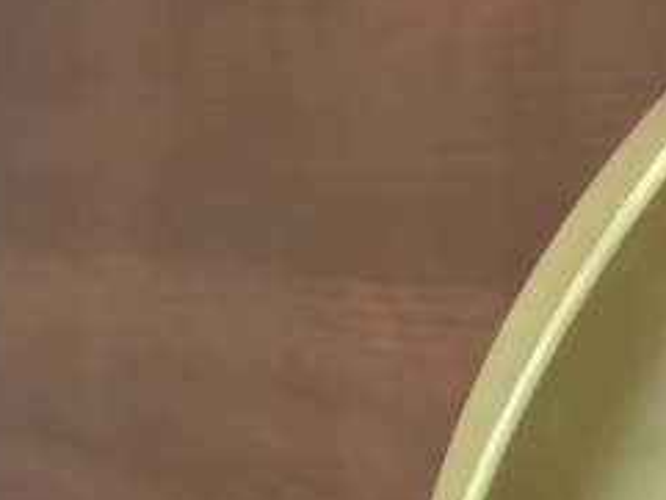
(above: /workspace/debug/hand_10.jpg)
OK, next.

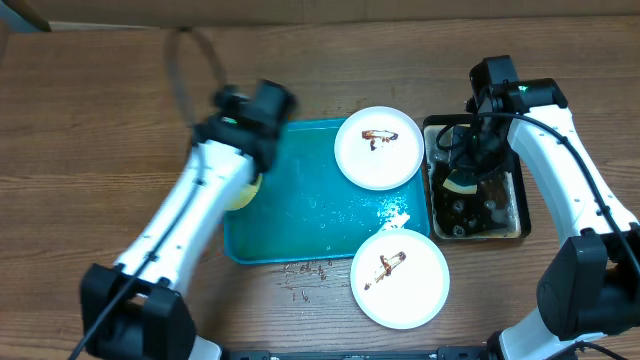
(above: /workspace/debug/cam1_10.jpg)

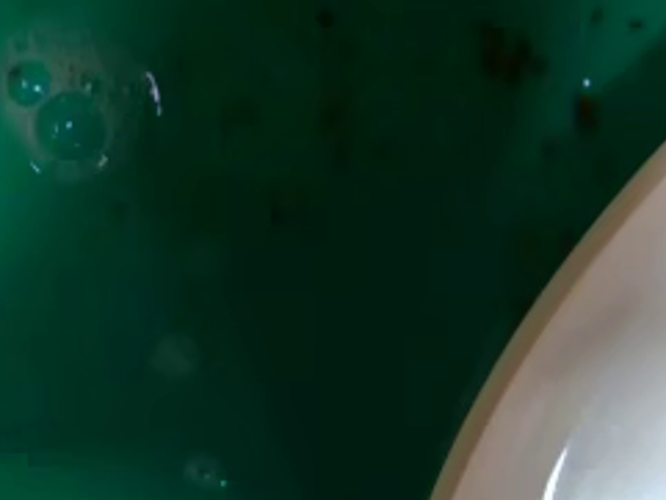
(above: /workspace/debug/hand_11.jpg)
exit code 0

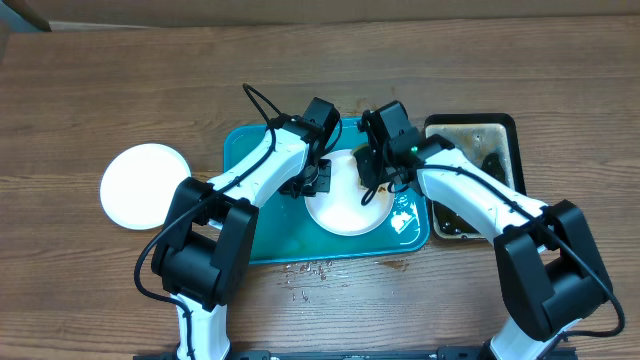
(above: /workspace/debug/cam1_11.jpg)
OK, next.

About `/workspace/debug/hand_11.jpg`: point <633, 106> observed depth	8cm
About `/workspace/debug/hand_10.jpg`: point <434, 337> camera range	34cm
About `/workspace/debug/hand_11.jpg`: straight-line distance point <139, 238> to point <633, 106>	5cm
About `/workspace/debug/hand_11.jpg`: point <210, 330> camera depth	9cm
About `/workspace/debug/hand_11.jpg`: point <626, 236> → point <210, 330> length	4cm
